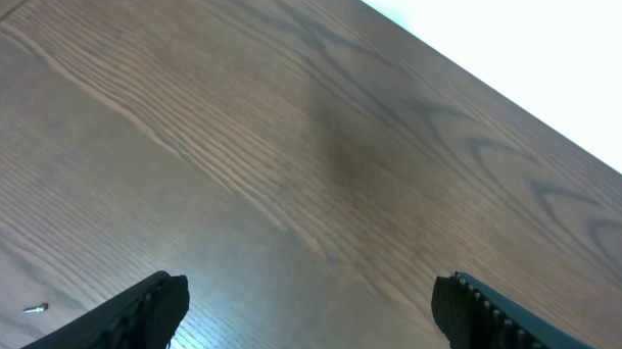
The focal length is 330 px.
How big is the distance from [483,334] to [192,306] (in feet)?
1.188

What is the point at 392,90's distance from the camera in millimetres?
477

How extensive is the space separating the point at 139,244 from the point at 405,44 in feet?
1.496

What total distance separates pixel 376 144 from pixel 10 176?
0.446m

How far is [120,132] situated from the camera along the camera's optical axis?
1.350ft

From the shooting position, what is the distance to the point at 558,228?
17.98 inches

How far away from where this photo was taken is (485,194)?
455mm

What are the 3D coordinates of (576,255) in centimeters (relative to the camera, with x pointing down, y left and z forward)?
(11.2, -36.5, 45.0)

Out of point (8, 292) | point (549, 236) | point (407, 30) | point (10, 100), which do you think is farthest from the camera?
point (407, 30)

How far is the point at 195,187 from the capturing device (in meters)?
0.407

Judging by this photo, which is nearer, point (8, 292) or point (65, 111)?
point (8, 292)

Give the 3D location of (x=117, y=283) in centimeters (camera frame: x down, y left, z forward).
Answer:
(12.2, 21.7, 37.0)

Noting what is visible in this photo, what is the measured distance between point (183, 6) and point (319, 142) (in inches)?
10.81

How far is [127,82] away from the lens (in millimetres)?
429

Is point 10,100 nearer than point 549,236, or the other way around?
point 10,100

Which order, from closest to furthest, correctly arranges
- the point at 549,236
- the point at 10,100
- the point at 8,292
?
the point at 8,292, the point at 10,100, the point at 549,236

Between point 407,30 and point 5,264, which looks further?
point 407,30

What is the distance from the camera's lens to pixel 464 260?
1.404 ft

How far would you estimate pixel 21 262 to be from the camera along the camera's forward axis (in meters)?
0.363

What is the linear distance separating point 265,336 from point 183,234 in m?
0.151

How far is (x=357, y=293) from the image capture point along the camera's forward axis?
0.400 meters

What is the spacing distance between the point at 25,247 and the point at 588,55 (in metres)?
0.682

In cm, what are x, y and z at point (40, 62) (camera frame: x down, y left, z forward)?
(-14.3, 34.6, 42.0)
